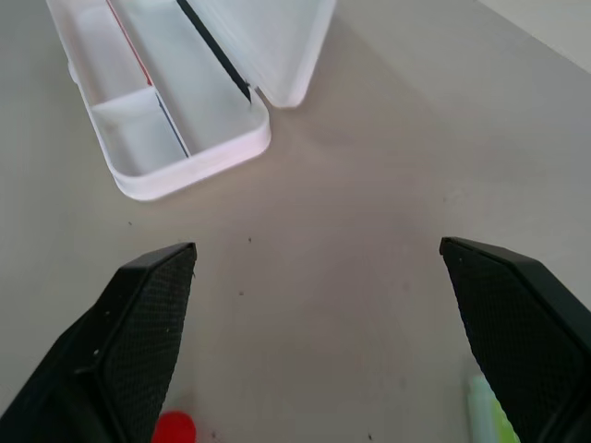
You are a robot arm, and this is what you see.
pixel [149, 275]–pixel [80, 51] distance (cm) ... 23
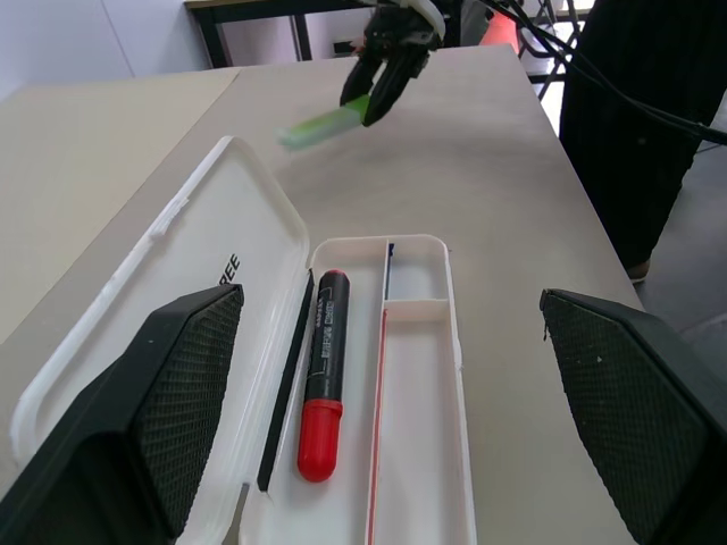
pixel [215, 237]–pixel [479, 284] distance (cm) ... 14
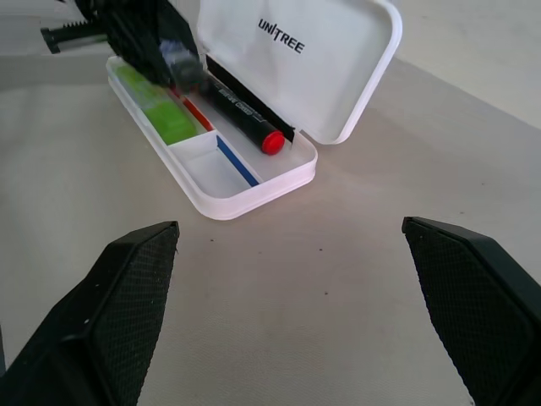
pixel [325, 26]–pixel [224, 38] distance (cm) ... 12
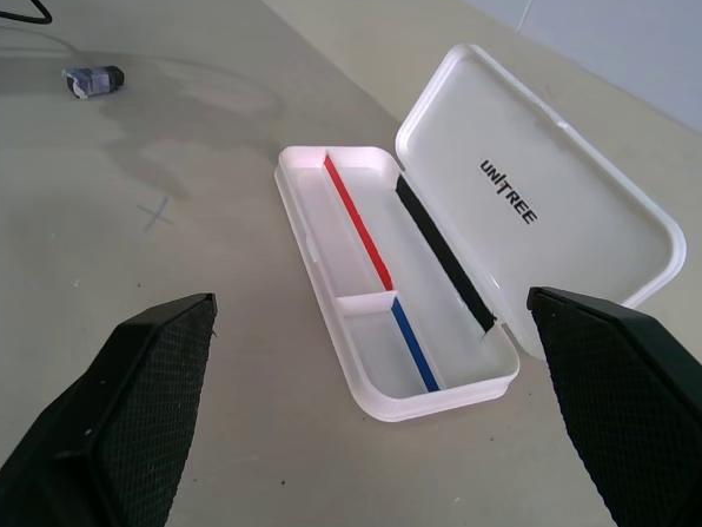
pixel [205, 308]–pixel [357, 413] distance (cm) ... 14
